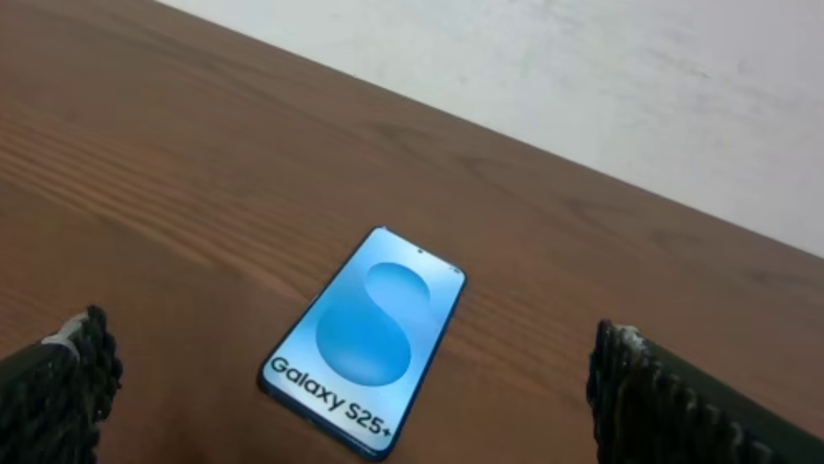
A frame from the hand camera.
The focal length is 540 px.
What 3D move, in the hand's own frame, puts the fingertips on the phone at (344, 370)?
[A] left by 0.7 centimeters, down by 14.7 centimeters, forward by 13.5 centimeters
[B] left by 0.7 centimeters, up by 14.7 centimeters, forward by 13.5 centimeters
A
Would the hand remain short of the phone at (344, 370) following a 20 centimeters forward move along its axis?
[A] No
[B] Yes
A
